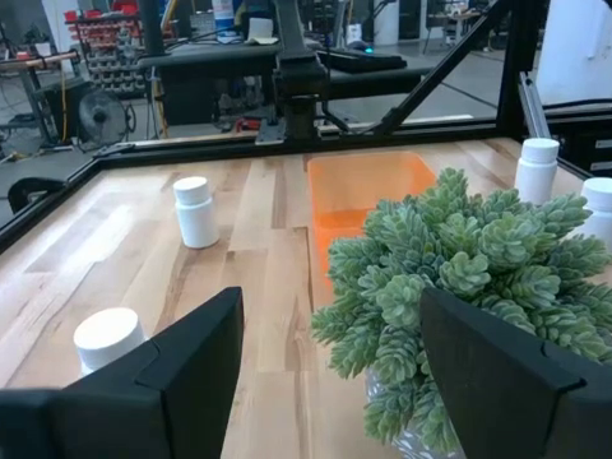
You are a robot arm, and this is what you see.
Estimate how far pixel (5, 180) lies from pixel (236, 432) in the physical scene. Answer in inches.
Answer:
128.0 inches
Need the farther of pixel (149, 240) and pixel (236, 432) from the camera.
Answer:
Pixel (149, 240)
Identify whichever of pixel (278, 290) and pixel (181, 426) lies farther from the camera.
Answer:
Pixel (278, 290)
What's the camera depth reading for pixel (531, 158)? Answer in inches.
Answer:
18.5 inches
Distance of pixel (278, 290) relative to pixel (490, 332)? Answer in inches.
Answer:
12.4 inches
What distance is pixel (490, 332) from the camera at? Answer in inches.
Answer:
3.1 inches
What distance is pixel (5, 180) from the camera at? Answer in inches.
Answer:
108.8 inches
